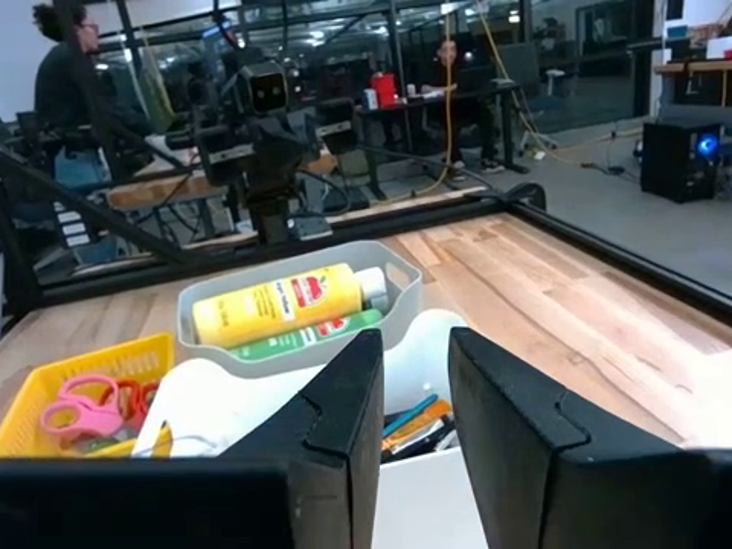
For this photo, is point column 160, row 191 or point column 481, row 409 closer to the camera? Point column 481, row 409 is in front.
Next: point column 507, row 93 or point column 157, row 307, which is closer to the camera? Point column 157, row 307, it seems.
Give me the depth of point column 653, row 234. That's 269.9 centimeters.
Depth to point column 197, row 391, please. It's roughly 33.1 centimeters from the lens.
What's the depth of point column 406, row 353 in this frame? About 34.3 centimeters.
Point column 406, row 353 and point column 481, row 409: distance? Approximately 25.8 centimeters.
